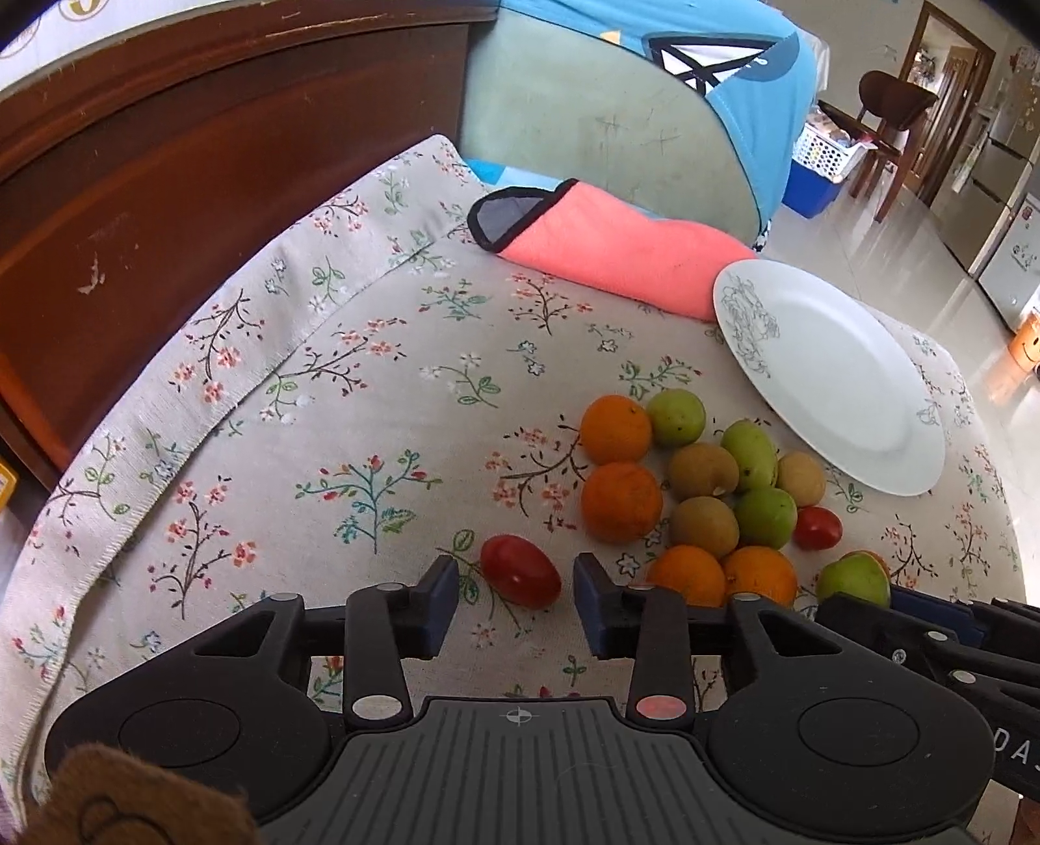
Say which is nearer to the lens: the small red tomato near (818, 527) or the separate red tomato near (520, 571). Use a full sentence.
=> Between the separate red tomato near (520, 571) and the small red tomato near (818, 527), the nearer to the camera turns out to be the separate red tomato.
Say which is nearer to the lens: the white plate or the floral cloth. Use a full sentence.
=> Between the floral cloth and the white plate, the nearer to the camera turns out to be the floral cloth.
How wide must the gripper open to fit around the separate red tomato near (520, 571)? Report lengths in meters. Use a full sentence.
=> The span of the separate red tomato near (520, 571) from edge to edge is 0.02 m.
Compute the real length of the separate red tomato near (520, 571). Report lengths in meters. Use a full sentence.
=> The true length of the separate red tomato near (520, 571), not its pixel size, is 0.03 m.
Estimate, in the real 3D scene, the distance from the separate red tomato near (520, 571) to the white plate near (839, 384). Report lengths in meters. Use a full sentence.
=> The separate red tomato near (520, 571) and the white plate sit about 0.25 m from each other.
